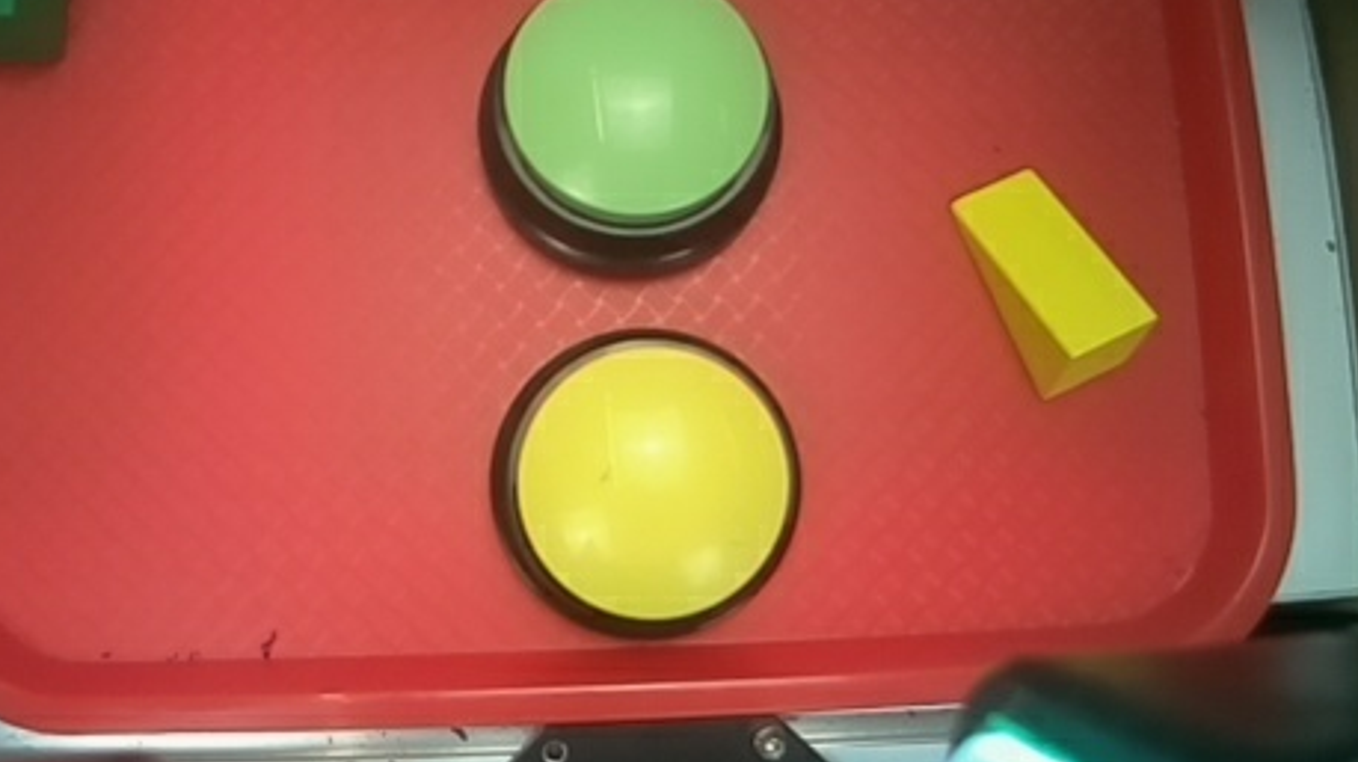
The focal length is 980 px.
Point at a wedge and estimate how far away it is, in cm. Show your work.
Position in the image: (1057, 280)
Edge pixels: (1009, 176), (1107, 373)
Size in the image = sqrt((1107 - 1009)^2 + (373 - 176)^2) = 220 px
True size: about 6.7 cm
Distance = focal length * true size / size in the image = 980 * 6.7 / 220 = 29.8 cm
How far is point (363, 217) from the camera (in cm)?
30.2
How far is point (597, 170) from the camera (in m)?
0.271
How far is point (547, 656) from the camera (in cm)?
29.2
